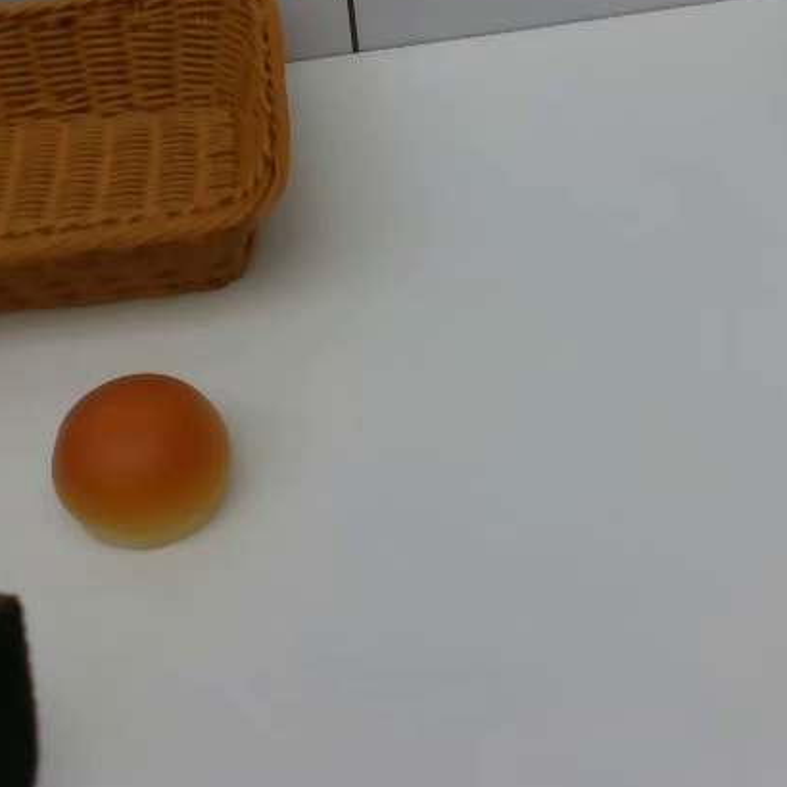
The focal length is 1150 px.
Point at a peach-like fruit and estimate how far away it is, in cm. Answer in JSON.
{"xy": [143, 461], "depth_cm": 42.2}
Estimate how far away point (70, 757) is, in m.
0.394
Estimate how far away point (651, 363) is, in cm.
48.9
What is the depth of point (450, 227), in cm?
55.9
